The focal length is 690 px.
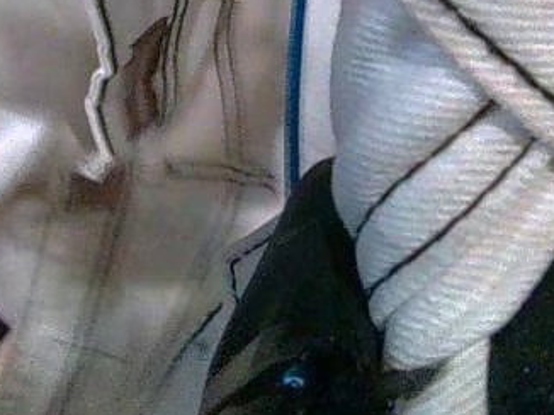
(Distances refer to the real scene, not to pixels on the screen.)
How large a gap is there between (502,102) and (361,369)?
0.084ft

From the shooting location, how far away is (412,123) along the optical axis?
5.9cm

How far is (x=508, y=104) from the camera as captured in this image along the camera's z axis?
0.181ft

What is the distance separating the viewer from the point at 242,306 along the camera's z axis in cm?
6.7

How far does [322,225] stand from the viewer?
68mm

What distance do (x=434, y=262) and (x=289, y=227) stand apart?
0.02 metres

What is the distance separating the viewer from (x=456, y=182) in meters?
0.06

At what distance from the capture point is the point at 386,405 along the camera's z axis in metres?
0.06

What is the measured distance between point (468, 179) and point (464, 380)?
1.8 centimetres

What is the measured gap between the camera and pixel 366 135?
0.06 m

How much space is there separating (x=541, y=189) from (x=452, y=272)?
0.01 meters

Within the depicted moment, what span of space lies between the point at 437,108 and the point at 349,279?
0.02 metres

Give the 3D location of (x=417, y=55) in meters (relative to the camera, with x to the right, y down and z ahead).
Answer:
(0.012, -0.013, 0.058)

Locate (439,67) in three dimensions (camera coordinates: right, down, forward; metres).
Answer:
(0.014, -0.012, 0.057)

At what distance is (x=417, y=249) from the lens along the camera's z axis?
0.06 metres

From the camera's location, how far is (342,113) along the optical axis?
65 millimetres

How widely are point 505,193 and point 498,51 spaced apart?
0.01 meters

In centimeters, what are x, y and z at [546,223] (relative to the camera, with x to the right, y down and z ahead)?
(2.3, 0.1, 5.8)
